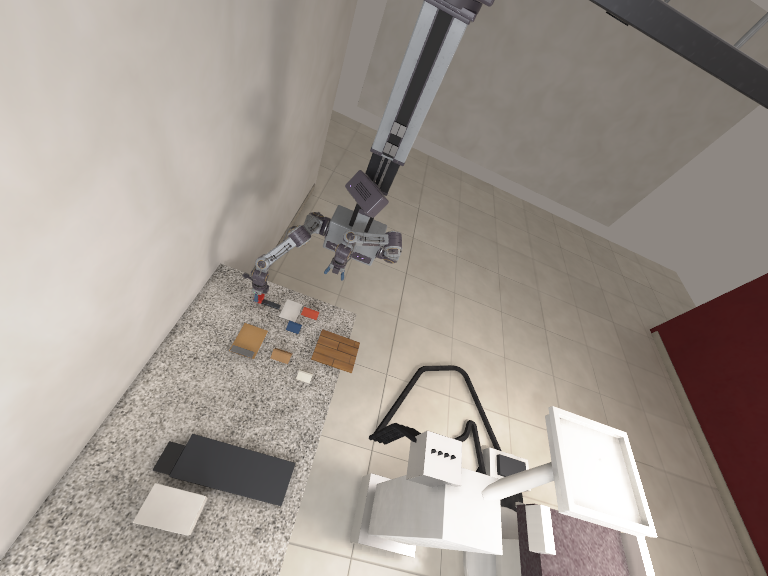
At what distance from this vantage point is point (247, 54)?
1.191 metres

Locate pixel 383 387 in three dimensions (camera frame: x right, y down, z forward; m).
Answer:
(-0.004, 0.816, 2.604)

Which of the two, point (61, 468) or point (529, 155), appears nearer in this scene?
point (61, 468)

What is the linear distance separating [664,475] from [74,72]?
4742 mm

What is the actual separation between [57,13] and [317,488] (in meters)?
2.323

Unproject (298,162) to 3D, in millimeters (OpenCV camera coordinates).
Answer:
(-689, -1012, 2559)

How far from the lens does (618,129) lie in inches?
190.55

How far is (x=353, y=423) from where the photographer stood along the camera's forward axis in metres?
2.358

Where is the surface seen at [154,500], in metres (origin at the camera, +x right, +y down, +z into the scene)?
(-0.753, 0.697, 1.041)

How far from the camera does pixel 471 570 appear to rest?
2045 millimetres

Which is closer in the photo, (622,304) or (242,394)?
(242,394)

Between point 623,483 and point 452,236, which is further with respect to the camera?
point 452,236

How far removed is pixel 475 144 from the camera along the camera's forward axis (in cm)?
539.1

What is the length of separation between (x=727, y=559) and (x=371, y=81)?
6856 mm

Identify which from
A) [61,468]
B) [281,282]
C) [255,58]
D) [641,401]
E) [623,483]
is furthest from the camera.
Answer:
[641,401]

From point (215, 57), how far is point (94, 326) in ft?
2.987

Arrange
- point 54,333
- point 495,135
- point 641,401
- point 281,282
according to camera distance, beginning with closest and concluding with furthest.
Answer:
point 54,333, point 281,282, point 641,401, point 495,135

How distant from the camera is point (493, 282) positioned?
3889mm

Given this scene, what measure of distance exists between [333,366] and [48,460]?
39.74 inches

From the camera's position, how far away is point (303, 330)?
1679mm

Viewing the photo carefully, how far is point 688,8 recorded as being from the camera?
3.776 meters

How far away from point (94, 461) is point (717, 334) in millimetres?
5608

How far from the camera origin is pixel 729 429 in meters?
3.339
